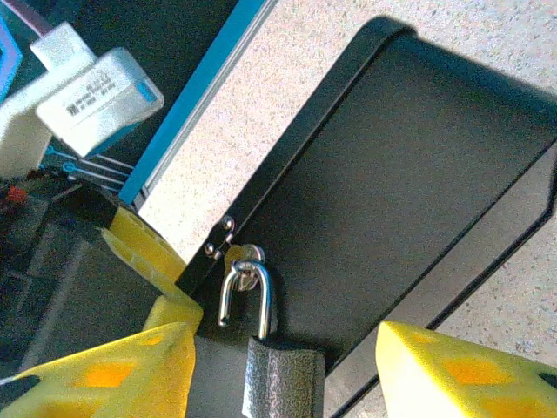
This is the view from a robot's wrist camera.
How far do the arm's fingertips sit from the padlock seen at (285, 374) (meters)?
0.033 meters
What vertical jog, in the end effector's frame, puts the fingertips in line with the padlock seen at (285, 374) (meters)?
down by 0.030 meters
